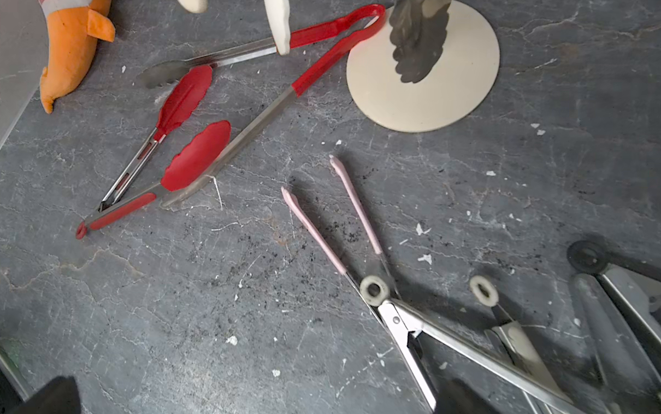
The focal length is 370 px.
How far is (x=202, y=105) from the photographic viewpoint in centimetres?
42.7

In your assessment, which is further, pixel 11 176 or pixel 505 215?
pixel 11 176

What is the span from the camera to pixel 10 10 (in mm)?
480

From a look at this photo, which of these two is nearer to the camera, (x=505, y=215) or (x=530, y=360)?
(x=530, y=360)

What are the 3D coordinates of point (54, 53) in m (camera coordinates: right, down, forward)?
(-0.380, -0.197, 0.435)

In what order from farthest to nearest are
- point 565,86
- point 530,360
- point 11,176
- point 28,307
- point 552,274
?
1. point 11,176
2. point 28,307
3. point 565,86
4. point 552,274
5. point 530,360

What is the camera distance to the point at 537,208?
343 mm

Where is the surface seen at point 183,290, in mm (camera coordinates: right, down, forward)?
(-161, 85, 381)

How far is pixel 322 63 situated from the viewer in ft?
1.245

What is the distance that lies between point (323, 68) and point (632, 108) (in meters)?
0.261

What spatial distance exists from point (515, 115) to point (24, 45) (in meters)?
0.710

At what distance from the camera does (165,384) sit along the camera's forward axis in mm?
363

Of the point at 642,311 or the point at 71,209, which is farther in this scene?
the point at 71,209

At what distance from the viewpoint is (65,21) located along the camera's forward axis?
423mm

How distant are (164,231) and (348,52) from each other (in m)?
0.280

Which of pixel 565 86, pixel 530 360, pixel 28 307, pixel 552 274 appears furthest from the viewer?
pixel 28 307

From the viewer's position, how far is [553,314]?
32.6 centimetres

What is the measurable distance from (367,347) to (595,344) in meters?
0.162

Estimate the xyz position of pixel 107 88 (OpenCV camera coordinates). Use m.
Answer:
(-0.315, -0.156, 0.463)

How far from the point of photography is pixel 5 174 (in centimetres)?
46.8

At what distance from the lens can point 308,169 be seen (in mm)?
385

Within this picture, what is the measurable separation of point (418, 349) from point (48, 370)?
0.411 metres

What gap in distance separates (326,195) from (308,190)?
2.0 cm
